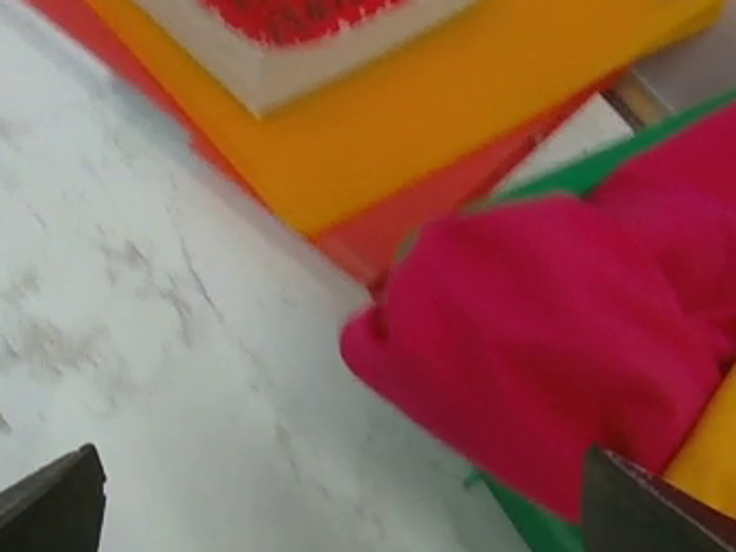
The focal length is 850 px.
The camera's distance to the spot at pixel (387, 294) comes out to 20.8 cm.
The actual distance between the spot at pixel (665, 300) and the spot at pixel (387, 294) is close to 7.4 cm.
The spot at pixel (471, 468) is at a depth of 27.4 cm.
Measured from the camera, the closer of the spot at pixel (348, 14) and the spot at pixel (665, 300) is the spot at pixel (665, 300).
The z-distance from the camera to the spot at pixel (65, 210) is 30.5 cm.
